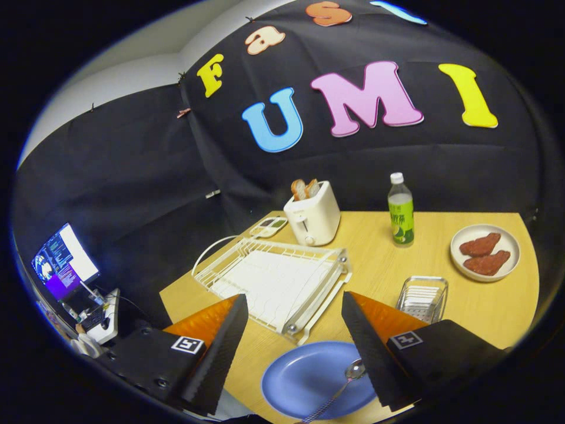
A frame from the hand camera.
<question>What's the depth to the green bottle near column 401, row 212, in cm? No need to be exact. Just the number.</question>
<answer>36</answer>
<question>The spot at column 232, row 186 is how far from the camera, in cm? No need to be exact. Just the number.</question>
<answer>115</answer>
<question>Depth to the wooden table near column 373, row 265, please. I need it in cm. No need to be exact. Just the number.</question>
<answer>40</answer>
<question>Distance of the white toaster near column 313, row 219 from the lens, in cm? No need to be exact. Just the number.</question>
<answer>51</answer>
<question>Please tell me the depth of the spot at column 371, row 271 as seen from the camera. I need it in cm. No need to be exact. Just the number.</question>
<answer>38</answer>
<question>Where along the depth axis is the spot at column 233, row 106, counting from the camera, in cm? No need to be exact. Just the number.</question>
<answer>82</answer>
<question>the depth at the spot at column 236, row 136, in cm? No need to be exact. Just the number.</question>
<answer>92</answer>
